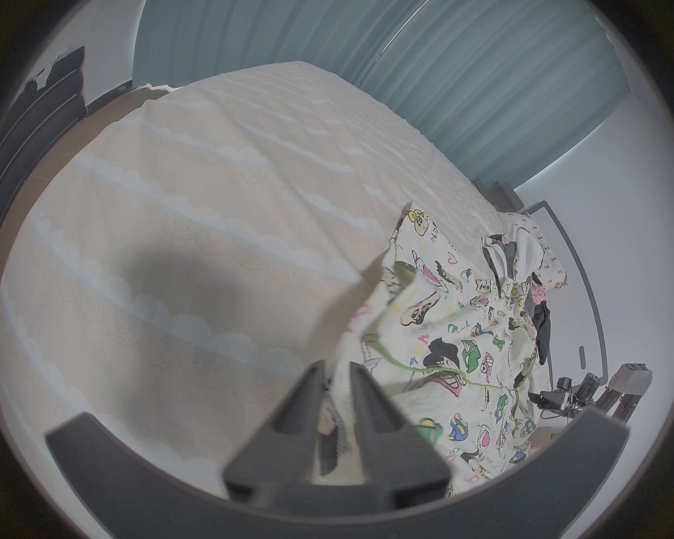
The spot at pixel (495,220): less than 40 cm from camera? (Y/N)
N.
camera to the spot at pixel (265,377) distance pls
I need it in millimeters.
94 mm.
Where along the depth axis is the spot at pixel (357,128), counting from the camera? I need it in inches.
13.2 in.
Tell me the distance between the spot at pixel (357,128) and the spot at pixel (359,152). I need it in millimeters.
135 mm.
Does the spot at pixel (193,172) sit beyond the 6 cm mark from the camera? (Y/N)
Y.
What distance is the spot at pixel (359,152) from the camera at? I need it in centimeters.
26.8 cm.
